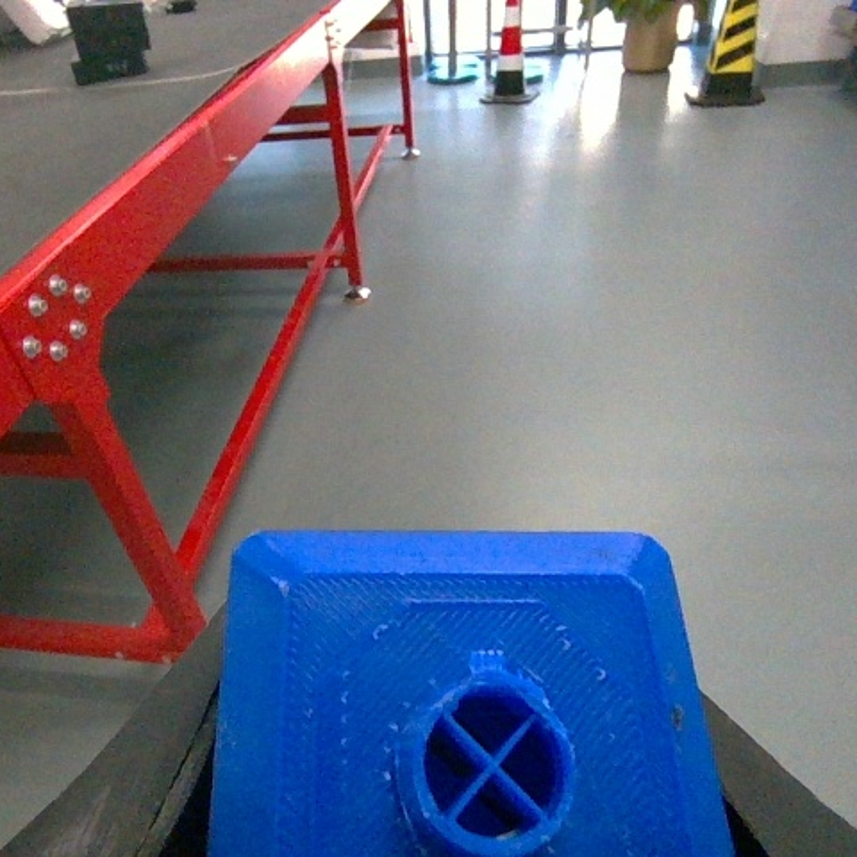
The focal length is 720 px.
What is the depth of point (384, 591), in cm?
6.5
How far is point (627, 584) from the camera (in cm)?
6.8
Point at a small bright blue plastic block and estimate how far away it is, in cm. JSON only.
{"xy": [468, 695], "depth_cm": 6.1}
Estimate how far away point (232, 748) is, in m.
0.063
